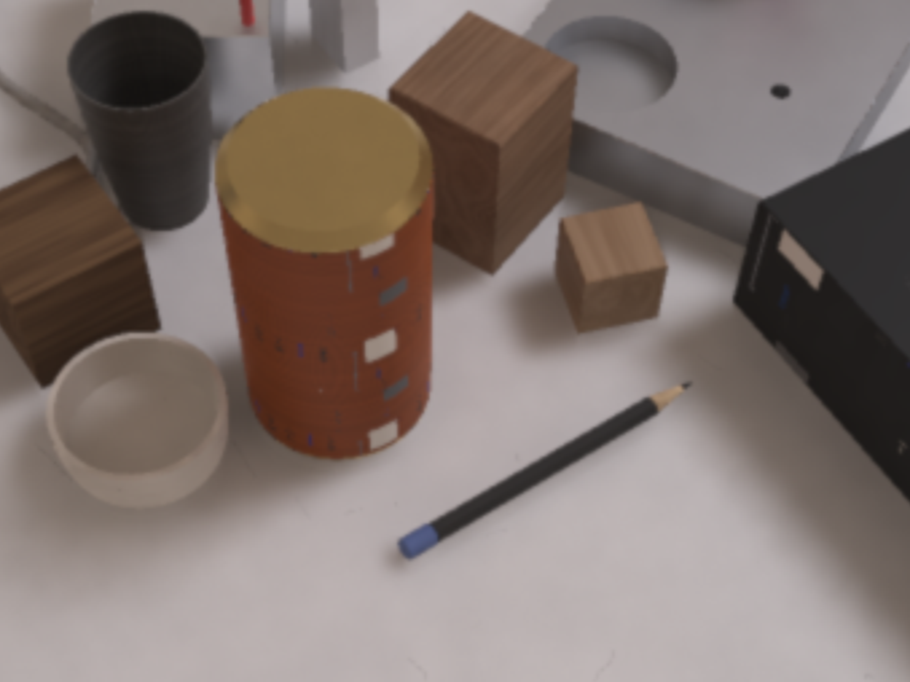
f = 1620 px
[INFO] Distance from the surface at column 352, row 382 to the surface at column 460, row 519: 6.2 cm
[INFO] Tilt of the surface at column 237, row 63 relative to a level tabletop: 90°
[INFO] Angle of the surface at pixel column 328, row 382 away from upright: 0°
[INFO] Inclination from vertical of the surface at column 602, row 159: 0°
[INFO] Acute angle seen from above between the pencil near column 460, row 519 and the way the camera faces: 54°
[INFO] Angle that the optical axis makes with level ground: 53°
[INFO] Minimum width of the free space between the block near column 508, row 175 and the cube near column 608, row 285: 1.7 cm
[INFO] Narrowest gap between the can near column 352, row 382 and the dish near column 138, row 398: 0.8 cm
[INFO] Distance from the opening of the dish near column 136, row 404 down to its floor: 1.8 cm
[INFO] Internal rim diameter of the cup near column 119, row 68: 4.8 cm
